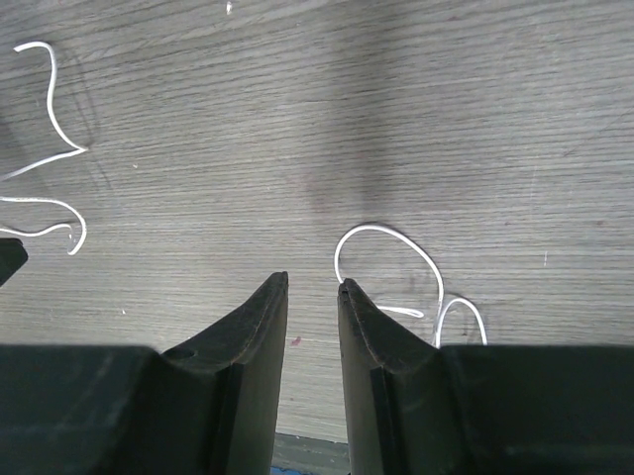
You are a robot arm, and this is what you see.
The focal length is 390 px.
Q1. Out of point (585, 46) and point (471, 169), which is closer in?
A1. I'd say point (585, 46).

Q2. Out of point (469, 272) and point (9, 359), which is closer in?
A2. I'd say point (9, 359).

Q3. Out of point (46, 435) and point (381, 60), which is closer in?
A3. I'd say point (46, 435).

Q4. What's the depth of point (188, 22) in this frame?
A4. It's 145 millimetres away.

